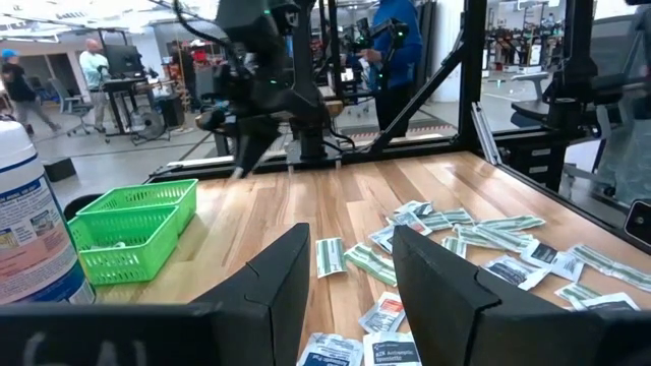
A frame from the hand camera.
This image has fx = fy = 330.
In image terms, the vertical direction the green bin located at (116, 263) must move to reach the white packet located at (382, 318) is down.
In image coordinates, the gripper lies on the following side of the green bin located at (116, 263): right.
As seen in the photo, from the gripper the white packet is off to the right.
